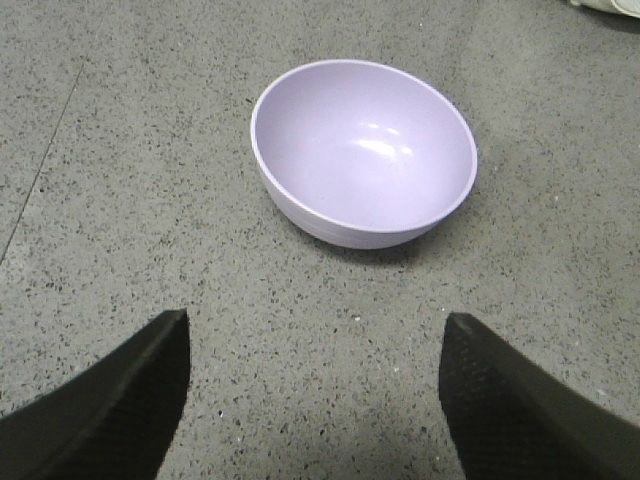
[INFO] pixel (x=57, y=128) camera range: 33.8 centimetres
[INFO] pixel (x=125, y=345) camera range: 9.6 centimetres
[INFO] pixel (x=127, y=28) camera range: 40.7 centimetres
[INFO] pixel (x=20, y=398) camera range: 24.1 centimetres
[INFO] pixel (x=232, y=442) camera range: 24.4 centimetres
